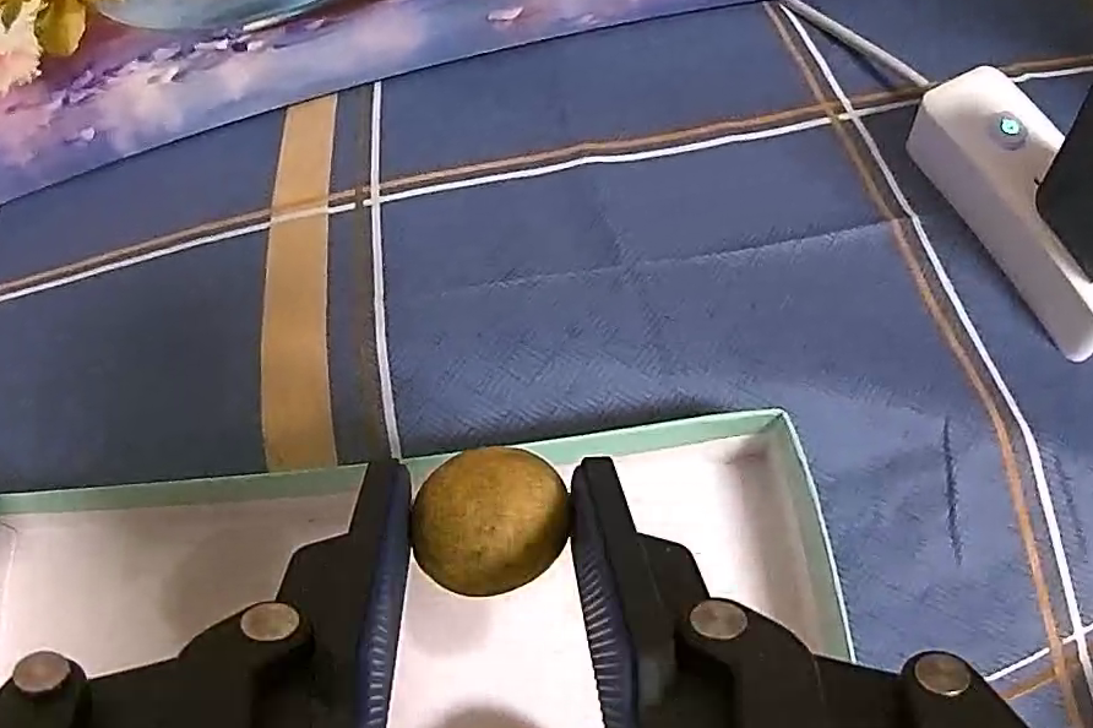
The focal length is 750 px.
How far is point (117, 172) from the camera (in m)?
0.351
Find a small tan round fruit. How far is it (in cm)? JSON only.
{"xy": [488, 515], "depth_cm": 10.6}
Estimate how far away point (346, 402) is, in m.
0.246
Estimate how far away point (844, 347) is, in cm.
22.6
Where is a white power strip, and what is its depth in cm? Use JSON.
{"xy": [985, 145], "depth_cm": 22.7}
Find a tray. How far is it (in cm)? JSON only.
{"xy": [114, 576], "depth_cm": 23.0}
